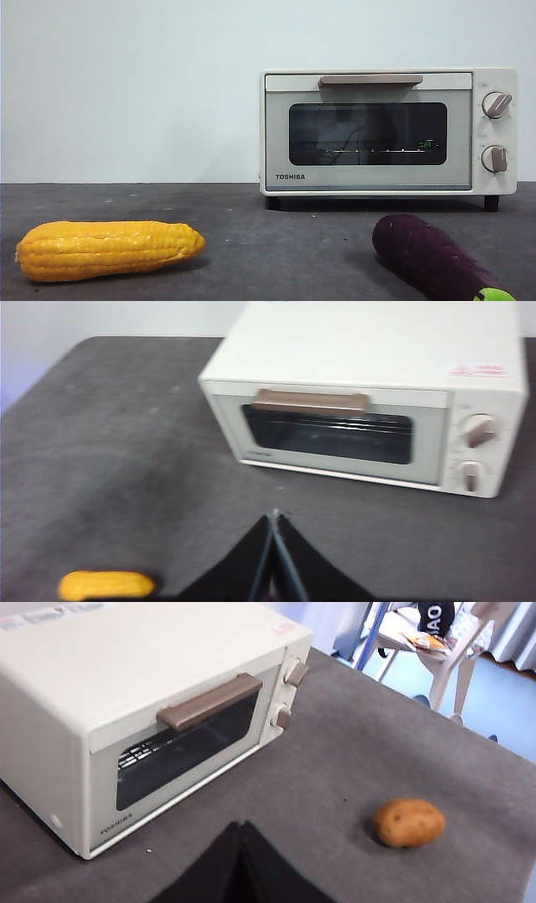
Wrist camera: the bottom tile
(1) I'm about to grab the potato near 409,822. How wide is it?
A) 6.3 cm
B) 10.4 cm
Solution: A
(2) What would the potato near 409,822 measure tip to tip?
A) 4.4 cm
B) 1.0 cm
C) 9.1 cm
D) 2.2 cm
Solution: C
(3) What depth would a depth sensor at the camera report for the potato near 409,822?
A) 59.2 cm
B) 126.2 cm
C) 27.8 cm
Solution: A
